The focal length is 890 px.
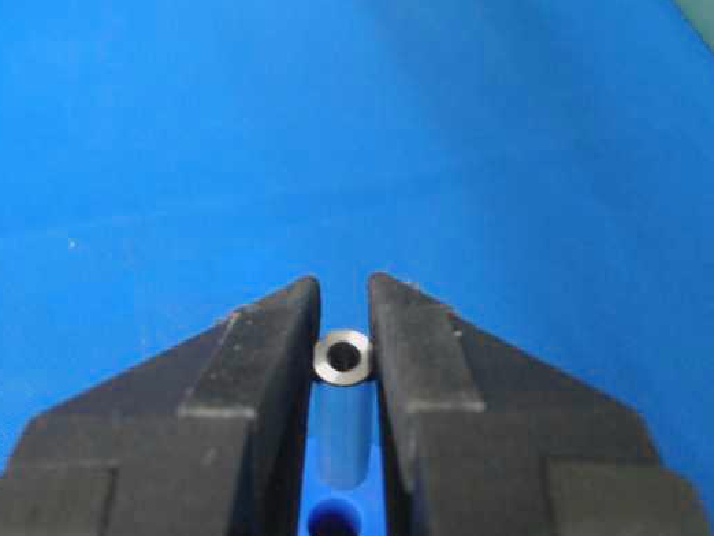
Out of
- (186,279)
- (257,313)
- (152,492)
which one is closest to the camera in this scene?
(152,492)

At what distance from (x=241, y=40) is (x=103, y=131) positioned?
0.083 meters

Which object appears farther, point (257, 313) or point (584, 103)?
point (584, 103)

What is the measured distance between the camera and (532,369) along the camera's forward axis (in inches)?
4.18

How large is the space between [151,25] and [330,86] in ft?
0.301

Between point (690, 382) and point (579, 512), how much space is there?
0.790 ft

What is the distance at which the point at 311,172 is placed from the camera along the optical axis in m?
0.353

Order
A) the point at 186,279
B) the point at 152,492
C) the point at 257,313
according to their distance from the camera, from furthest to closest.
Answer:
1. the point at 186,279
2. the point at 257,313
3. the point at 152,492

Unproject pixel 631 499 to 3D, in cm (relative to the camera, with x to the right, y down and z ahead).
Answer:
(2.4, 2.1, 7.9)

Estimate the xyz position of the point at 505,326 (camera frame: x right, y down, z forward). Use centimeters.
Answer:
(5.2, 2.0, 31.1)

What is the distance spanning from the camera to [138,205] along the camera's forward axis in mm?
337

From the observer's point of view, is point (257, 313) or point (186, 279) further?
point (186, 279)

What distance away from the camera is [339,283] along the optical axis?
1.042ft

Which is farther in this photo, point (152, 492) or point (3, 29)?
point (3, 29)

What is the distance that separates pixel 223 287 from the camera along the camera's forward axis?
31.4 centimetres

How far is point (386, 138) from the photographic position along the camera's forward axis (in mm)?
368

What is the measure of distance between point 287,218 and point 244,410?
0.807ft

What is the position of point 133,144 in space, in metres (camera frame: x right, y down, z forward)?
(-0.090, -0.050, 0.358)

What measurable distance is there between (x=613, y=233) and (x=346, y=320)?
11.1 centimetres

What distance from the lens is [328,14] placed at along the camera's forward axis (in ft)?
1.380

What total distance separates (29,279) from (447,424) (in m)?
0.252

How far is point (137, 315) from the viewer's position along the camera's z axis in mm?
304

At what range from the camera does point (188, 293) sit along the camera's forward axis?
311 mm
